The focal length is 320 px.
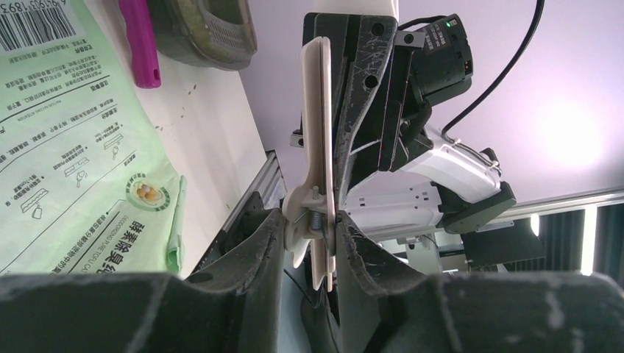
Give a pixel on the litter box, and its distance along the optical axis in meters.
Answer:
(214,33), 0.441 meters

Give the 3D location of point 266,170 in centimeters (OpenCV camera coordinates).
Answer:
(-11.3, -1.7, 75.4)

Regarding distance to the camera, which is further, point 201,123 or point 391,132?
point 201,123

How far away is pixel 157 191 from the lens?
0.345 m

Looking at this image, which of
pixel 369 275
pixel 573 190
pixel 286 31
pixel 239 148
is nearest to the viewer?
pixel 369 275

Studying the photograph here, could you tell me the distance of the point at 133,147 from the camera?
0.322 metres

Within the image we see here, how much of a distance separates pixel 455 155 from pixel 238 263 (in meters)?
0.372

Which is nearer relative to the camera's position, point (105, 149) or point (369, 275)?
point (369, 275)

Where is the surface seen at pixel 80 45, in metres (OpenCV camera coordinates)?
(-0.192, -0.109, 0.258)

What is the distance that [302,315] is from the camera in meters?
0.780

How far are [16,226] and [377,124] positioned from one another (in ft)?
0.823

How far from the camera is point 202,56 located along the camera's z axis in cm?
41.9

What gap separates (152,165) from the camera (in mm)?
353

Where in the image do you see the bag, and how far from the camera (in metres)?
(65,147), 0.250 metres

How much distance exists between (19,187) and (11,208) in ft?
0.051

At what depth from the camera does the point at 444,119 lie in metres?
0.753

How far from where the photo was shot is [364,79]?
7.40 inches

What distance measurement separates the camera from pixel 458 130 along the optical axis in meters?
0.767

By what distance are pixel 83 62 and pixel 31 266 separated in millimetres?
164
